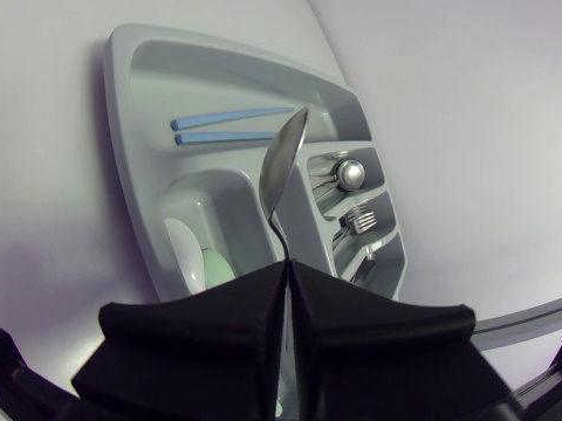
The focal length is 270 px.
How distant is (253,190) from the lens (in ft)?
0.491

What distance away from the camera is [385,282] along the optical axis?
13.37 inches

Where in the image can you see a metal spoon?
(282, 164)

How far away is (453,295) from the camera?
62.8 cm

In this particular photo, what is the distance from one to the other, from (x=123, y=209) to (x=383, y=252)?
37.3 cm

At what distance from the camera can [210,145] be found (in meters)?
0.179

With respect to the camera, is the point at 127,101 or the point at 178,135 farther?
the point at 178,135

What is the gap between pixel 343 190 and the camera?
14.09 inches

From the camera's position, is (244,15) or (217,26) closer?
(217,26)

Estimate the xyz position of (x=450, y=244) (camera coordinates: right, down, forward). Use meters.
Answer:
(0.444, 0.097, 0.598)

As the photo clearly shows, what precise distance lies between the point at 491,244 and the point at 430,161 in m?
0.288

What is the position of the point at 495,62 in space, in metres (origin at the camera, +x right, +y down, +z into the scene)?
(0.493, -0.335, 0.389)

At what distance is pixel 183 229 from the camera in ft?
0.449

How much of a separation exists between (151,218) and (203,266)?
0.051 metres

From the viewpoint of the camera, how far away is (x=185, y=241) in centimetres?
13.5

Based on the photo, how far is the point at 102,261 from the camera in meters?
0.106

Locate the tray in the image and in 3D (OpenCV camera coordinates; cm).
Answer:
[138, 139], at (-6.3, -3.0, 10.2)

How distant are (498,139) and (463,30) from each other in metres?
0.273

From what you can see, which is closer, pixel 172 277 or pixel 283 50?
pixel 172 277
